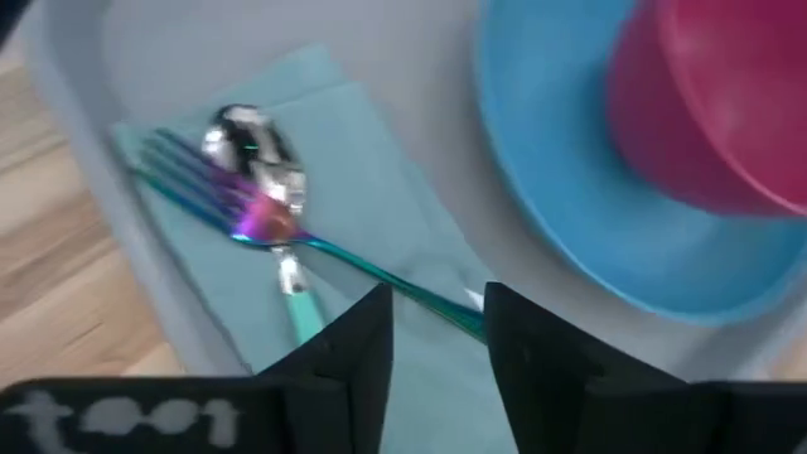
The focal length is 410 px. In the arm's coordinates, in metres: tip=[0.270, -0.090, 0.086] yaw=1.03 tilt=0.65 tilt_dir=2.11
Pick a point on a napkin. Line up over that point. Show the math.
Napkin: at (366, 164)
Going straight down, the gripper lands at: (366, 309)
Gap right in the image: about -0.001 m
Gap up in the image: about 0.071 m
Image right, in the arm's axes = (cos(yaw), sin(yaw)) = (cos(1.03), sin(1.03)) = (0.515, 0.857)
Image up, in the arm's axes = (-sin(yaw), cos(yaw)) = (-0.857, 0.515)
Move = gap right * image right + gap up * image up = -0.001 * (0.515, 0.857) + 0.071 * (-0.857, 0.515) = (-0.061, 0.036) m
New position = tip + move = (0.270, -0.090) + (-0.061, 0.036) = (0.209, -0.054) m
Length of the move = sqrt((-0.061)^2 + 0.036^2) = 0.071 m
Lined up already (within 0.02 m)? 0.071 >= 0.02, so no
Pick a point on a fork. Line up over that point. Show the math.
Fork: at (259, 207)
Going straight down, the gripper lands at: (366, 309)
Gap right in the image: about -0.049 m
Gap up in the image: about 0.043 m
Image right, in the arm's axes = (cos(yaw), sin(yaw)) = (cos(1.03), sin(1.03)) = (0.515, 0.857)
Image up, in the arm's axes = (-sin(yaw), cos(yaw)) = (-0.857, 0.515)
Move = gap right * image right + gap up * image up = -0.049 * (0.515, 0.857) + 0.043 * (-0.857, 0.515) = (-0.062, -0.020) m
New position = tip + move = (0.270, -0.090) + (-0.062, -0.020) = (0.208, -0.110) m
Length of the move = sqrt((-0.062)^2 + (-0.020)^2) = 0.065 m
Lined up already (within 0.02 m)? 0.065 >= 0.02, so no
